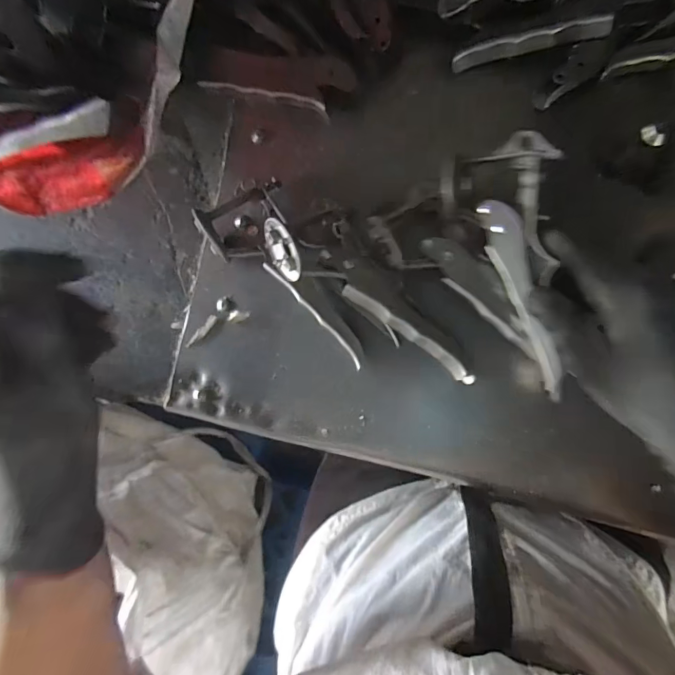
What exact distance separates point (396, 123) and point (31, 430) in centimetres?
30.4

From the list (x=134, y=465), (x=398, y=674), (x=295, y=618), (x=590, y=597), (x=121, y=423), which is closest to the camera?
(x=398, y=674)

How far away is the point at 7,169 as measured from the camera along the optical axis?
0.893ft

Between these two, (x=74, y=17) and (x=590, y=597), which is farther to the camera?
(x=74, y=17)

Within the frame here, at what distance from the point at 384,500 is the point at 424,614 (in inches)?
5.50

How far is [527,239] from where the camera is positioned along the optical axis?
0.839 ft

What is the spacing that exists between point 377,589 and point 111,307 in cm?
30.3

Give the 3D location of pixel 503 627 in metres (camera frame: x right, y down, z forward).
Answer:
(0.098, 0.169, 0.229)

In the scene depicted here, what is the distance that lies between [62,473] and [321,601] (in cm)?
23.0

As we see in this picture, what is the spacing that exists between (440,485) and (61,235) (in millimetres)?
399

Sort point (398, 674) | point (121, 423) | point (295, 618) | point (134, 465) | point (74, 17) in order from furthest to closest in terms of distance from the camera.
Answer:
point (121, 423)
point (134, 465)
point (295, 618)
point (74, 17)
point (398, 674)

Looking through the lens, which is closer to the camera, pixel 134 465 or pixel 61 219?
pixel 61 219

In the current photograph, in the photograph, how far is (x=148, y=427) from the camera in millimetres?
1025

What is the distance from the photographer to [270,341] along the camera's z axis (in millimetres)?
329

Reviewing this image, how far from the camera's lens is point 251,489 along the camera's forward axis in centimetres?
100.5

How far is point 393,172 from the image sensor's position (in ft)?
1.039

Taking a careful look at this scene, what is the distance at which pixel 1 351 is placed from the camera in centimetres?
19.3

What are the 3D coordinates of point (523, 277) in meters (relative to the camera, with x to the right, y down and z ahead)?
(0.124, -0.040, 0.260)

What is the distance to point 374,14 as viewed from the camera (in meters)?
0.298

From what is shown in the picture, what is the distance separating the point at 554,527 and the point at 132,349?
38.1 cm

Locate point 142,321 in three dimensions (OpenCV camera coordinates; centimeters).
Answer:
(-15.5, -1.3, 35.6)

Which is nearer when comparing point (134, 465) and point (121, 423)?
point (134, 465)

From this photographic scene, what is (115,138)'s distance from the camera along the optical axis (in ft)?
1.026
